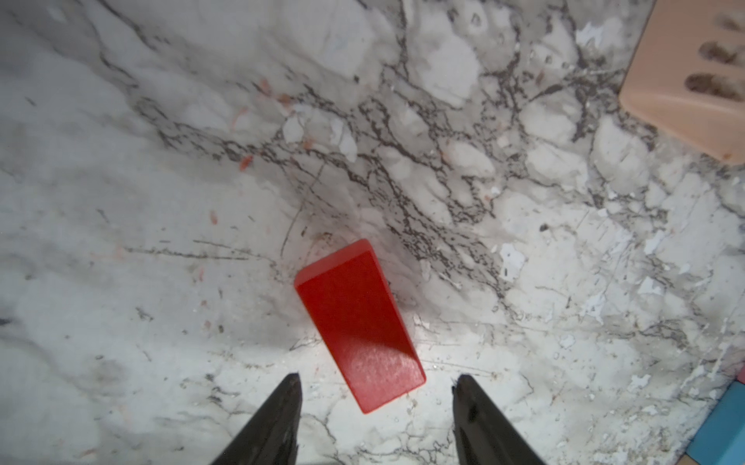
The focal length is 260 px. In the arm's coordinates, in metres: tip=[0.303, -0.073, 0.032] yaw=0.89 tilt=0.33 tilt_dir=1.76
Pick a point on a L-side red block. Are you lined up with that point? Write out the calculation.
L-side red block: at (357, 322)
Where the gripper would land: (372, 371)
Error right in the picture ~ -0.006 m
Error up in the picture ~ 0.020 m
Picture right, in the arm's axes = (cos(yaw), sin(yaw)) = (cos(0.89), sin(0.89)) = (0.629, 0.777)
Picture up, in the arm's axes = (-sin(yaw), cos(yaw)) = (-0.777, 0.629)
Move = error right * picture right + error up * picture up = -0.006 * (0.629, 0.777) + 0.020 * (-0.777, 0.629) = (-0.019, 0.008) m
Target = tip + move = (0.303, -0.073) + (-0.019, 0.008) = (0.284, -0.065) m
Length of the move = sqrt((-0.019)**2 + 0.008**2) = 0.021 m
Lined up (within 0.02 m)? 0.021 >= 0.02, so no
